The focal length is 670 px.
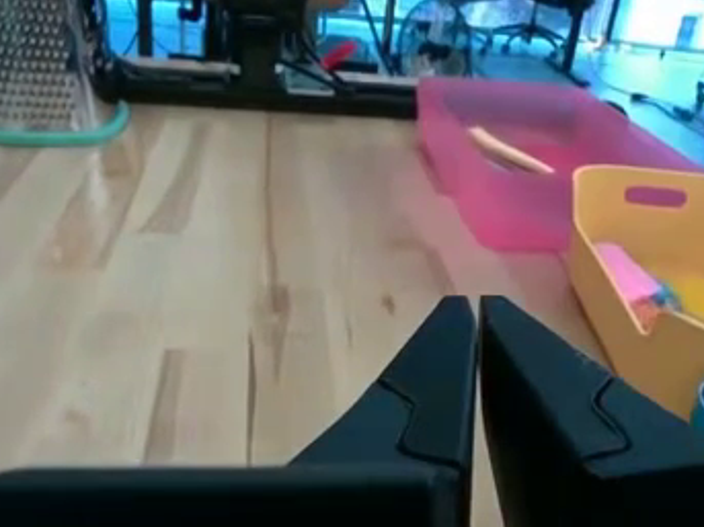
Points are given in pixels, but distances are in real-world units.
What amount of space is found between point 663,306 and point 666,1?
474.5cm

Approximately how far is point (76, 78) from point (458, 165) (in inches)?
13.18

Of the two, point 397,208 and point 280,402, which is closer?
point 280,402

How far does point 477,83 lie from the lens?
683 millimetres

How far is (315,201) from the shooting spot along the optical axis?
54.2 cm

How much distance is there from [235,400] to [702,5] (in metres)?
5.04

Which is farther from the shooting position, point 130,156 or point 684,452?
point 130,156

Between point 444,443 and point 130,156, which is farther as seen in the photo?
point 130,156

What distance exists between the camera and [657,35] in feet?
14.49

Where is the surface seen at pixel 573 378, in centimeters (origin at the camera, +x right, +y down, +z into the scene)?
(2.5, 1.3, 7.5)

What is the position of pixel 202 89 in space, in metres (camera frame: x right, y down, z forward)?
(-0.155, -0.183, 0.710)

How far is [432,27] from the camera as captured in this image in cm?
380.9

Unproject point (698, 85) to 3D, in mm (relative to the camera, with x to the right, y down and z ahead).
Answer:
(2212, -1134, 3990)

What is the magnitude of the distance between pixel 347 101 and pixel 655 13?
176.33 inches

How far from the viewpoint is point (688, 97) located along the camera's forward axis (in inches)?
161.05

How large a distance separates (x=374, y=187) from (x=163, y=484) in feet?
1.80

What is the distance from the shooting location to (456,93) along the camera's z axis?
684 millimetres

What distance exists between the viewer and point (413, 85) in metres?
0.81

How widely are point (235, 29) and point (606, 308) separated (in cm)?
49.9

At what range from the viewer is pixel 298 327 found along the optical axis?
39.3cm

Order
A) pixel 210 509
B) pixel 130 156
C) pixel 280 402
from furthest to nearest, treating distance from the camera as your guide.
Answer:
1. pixel 130 156
2. pixel 280 402
3. pixel 210 509

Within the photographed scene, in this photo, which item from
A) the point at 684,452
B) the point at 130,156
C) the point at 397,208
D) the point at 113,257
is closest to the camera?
the point at 684,452

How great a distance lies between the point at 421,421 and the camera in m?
0.07
